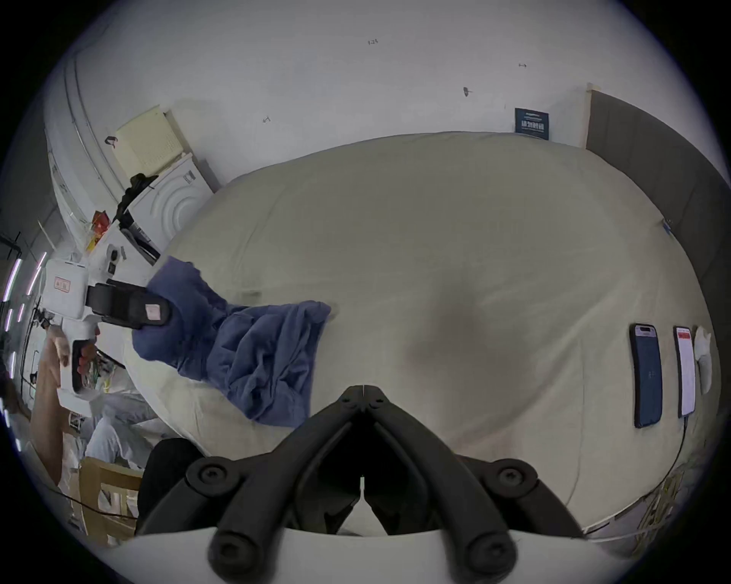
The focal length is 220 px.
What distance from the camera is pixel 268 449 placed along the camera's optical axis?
0.20m

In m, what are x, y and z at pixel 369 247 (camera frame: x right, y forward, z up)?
(0.006, 0.350, 0.074)

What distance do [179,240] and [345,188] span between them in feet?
2.83

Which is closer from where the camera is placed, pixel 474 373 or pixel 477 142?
pixel 474 373

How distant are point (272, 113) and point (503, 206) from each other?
116.2cm

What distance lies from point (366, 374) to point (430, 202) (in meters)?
0.34

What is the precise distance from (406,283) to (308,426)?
0.24 metres

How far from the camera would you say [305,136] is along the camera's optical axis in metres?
0.90

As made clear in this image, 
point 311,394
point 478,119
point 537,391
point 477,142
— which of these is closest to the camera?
point 537,391

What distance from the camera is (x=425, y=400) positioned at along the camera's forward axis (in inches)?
7.87

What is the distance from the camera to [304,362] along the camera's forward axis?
248 mm

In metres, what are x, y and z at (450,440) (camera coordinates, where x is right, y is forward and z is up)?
(0.083, 0.169, -0.145)

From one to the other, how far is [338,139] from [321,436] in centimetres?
116.1

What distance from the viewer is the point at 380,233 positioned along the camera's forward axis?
36.6 centimetres

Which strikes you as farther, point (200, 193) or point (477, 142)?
point (200, 193)

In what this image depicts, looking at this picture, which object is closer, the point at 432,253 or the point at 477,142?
the point at 432,253

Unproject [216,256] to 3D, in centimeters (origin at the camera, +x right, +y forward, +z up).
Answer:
(-40.6, 49.6, 10.0)

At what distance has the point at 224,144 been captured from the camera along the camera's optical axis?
0.95 metres

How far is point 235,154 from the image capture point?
101.8cm

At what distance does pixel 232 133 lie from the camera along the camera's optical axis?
893 millimetres

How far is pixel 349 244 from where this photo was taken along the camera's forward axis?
36.8 cm

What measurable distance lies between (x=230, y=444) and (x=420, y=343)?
0.29m

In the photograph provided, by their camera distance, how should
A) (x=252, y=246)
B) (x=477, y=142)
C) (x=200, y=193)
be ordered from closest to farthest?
(x=252, y=246) < (x=477, y=142) < (x=200, y=193)
